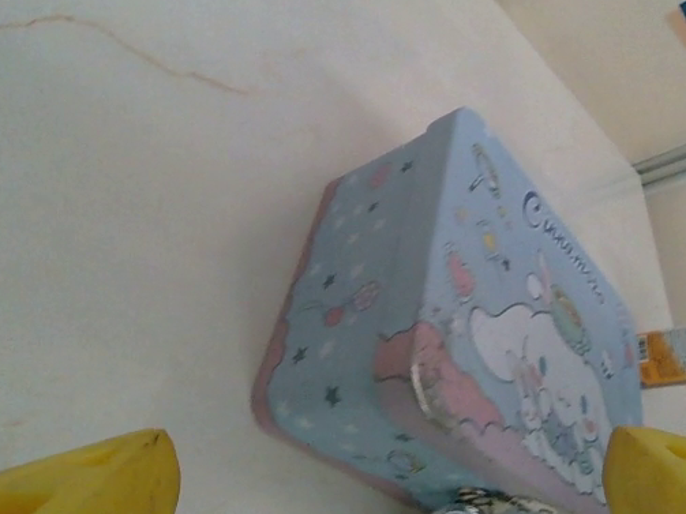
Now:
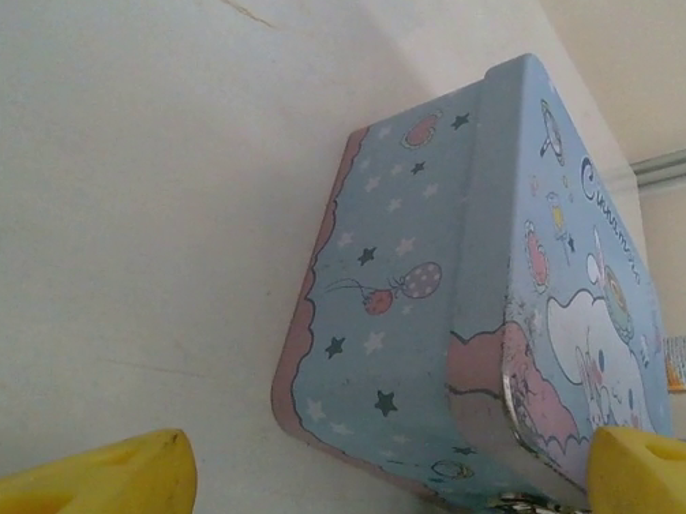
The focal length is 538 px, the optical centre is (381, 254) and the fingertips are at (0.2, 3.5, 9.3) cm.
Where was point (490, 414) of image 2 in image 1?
[403, 396]
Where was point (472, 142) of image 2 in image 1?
[411, 184]
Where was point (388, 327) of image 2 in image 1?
[337, 336]
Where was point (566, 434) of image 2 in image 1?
[487, 420]
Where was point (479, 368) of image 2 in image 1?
[395, 359]
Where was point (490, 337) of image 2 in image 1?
[405, 334]
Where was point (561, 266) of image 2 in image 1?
[491, 282]
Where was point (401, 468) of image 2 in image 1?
[366, 464]
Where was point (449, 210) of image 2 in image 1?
[390, 239]
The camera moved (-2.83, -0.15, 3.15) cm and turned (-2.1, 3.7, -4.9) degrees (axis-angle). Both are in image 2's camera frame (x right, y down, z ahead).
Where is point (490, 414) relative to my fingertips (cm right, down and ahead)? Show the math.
In image 1: (403, 396)
Lens distortion: small
With the camera's turn undone = (403, 396) rotated by (2.1, -3.7, 4.9) degrees = (357, 375)
Disparity in x = 357 - 490 = -133 px
Pixels from centre = 357 - 381 = -24 px
Depth = (focal length * move right - pixels from centre * move ahead) / disparity = (538 * (-2.83) - (-24) * 3.15) / (-133) = (-1522.54 - (-75.6)) / (-133) = -1446.94 / (-133) = 10.9 cm
Right of the camera = (x - centre x) * depth / focal length = (490 - 381) * 10.9 / 538 = 2.2 cm
Down from the camera = (y - centre y) * depth / focal length = (414 - 254) * 10.9 / 538 = 3.2 cm
Offset = (right, down, depth) - fingertips = (2.2, 3.2, 10.9) - (0.2, 3.5, 9.3) = (2.0, -0.3, 1.6) cm
Is that point where the fingertips would close? maybe
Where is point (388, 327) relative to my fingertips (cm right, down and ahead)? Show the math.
In image 1: (337, 336)
Lens distortion: small
With the camera's turn undone = (337, 336) rotated by (2.1, -3.7, 4.9) degrees = (296, 311)
Disparity in x = 296 - 388 = -92 px
Pixels from centre = 296 - 381 = -85 px
Depth = (focal length * move right - pixels from centre * move ahead) / disparity = (538 * (-2.83) - (-85) * 3.15) / (-92) = (-1522.54 - (-267.75)) / (-92) = -1254.79 / (-92) = 13.6 cm
Right of the camera = (x - centre x) * depth / focal length = (388 - 381) * 13.6 / 538 = 0.2 cm
Down from the camera = (y - centre y) * depth / focal length = (327 - 254) * 13.6 / 538 = 1.8 cm
Offset = (right, down, depth) - fingertips = (0.2, 1.8, 13.6) - (0.2, 3.5, 9.3) = (0.0, -1.7, 4.3) cm
Is that point where the fingertips would close? no
